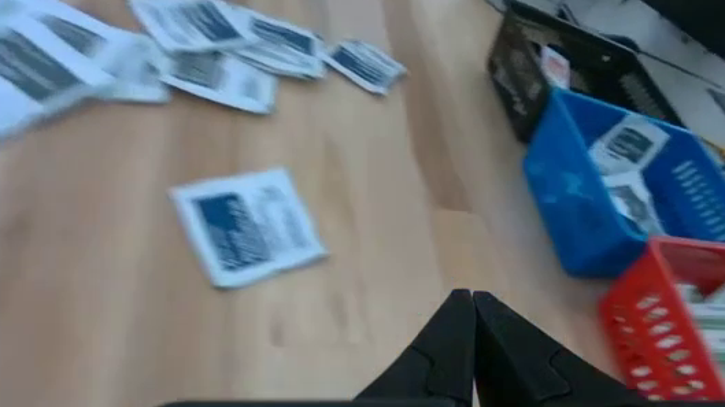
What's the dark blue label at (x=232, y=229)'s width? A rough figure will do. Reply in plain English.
From the image, the width of the dark blue label at (x=232, y=229) is estimated at 2 cm.
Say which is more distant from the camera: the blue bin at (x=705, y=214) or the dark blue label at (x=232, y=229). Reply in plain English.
Of the two, the blue bin at (x=705, y=214) and the dark blue label at (x=232, y=229), the farther is the blue bin.
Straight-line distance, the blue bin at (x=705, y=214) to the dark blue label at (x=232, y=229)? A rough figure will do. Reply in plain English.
The blue bin at (x=705, y=214) and the dark blue label at (x=232, y=229) are 32 cm apart.
